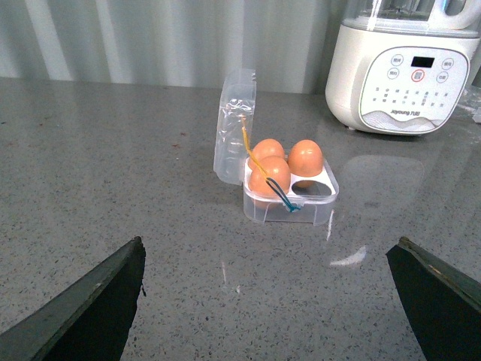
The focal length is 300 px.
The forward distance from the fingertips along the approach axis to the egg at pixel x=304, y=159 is 23 centimetres.
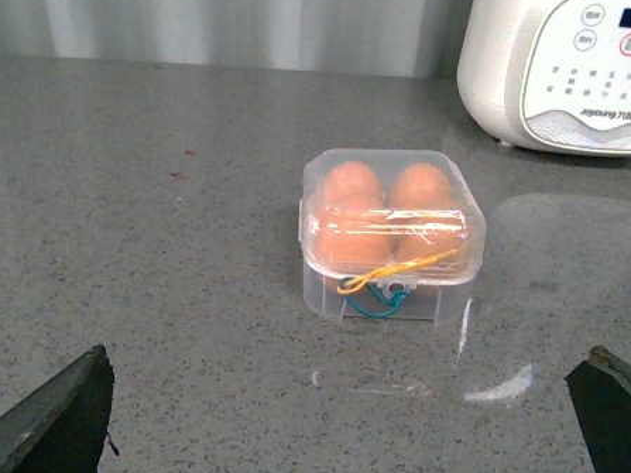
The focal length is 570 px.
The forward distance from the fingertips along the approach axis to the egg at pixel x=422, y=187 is 23 centimetres.
